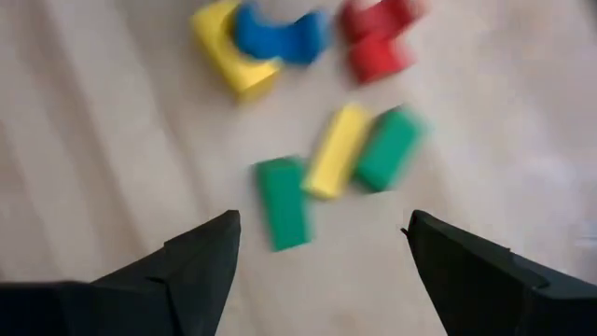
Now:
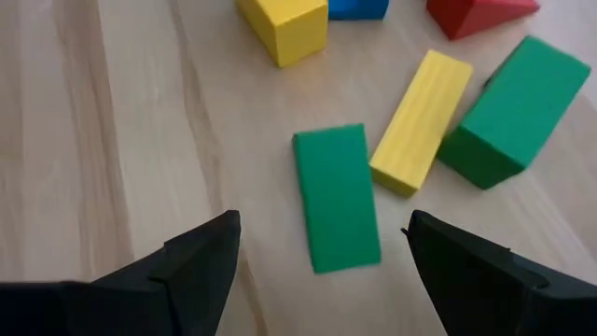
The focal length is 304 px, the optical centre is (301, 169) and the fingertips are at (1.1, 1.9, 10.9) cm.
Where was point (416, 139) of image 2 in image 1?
[334, 166]
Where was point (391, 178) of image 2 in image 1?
[321, 192]
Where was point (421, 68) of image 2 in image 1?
[339, 120]
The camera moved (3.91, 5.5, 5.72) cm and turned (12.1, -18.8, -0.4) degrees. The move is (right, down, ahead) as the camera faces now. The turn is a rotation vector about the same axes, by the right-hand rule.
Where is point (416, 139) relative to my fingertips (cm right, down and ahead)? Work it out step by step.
Same point in image 1: (334, 166)
Lens distortion: small
Without the rotation = (334, 166) rotated by (-12.1, 18.8, 0.4) degrees = (445, 235)
Disparity in y = 235 - 139 = 96 px
Pixels from centre = 235 - 169 = 66 px
Depth = (focal length * move down - pixels from centre * move ahead) / disparity = (304 * 5.5 - 66 * 5.72) / 96 = (1672 - 377.52) / 96 = 1294.48 / 96 = 13.5 cm
Right of the camera = (x - centre x) * depth / focal length = (416 - 301) * 13.5 / 304 = 5.1 cm
Down from the camera = (y - centre y) * depth / focal length = (139 - 169) * 13.5 / 304 = -1.3 cm
From the fingertips = (right, down, depth) - fingertips = (5.1, -1.3, 13.5) - (1.1, 1.9, 10.9) = (4.0, -3.2, 2.6) cm
Is that point where the fingertips would close? no
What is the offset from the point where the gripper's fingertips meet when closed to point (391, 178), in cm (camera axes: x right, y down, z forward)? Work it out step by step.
Same point in image 1: (321, 192)
Lens distortion: small
Without the rotation = (321, 192) rotated by (-12.1, 18.8, 0.4) degrees = (430, 265)
Disparity in y = 265 - 178 = 87 px
Pixels from centre = 265 - 169 = 96 px
Depth = (focal length * move down - pixels from centre * move ahead) / disparity = (304 * 5.5 - 96 * 5.72) / 87 = (1672 - 549.12) / 87 = 1122.88 / 87 = 12.9 cm
Right of the camera = (x - centre x) * depth / focal length = (391 - 301) * 12.9 / 304 = 3.8 cm
Down from the camera = (y - centre y) * depth / focal length = (178 - 169) * 12.9 / 304 = 0.4 cm
From the fingertips = (right, down, depth) - fingertips = (3.8, 0.4, 12.9) - (1.1, 1.9, 10.9) = (2.7, -1.5, 2.0) cm
Is that point where the fingertips would close? no
